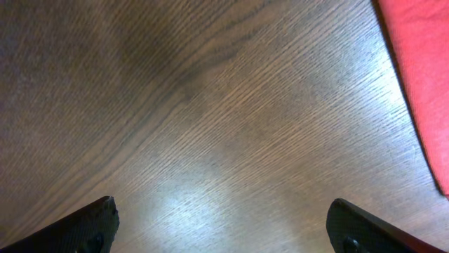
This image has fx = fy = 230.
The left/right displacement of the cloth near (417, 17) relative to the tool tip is 10.7 centimeters right.
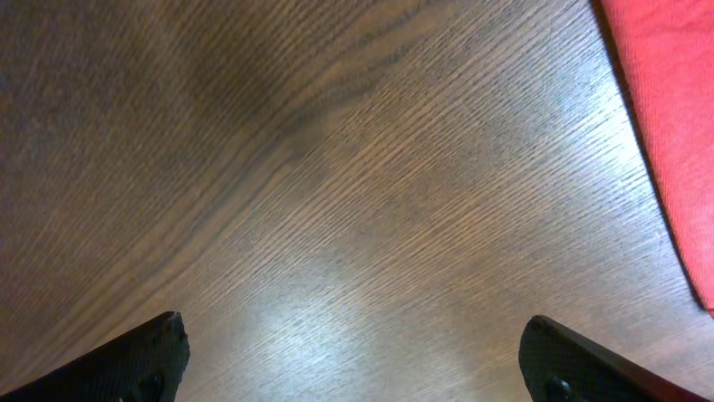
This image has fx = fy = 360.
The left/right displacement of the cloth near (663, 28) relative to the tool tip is 10.7 centimeters right.
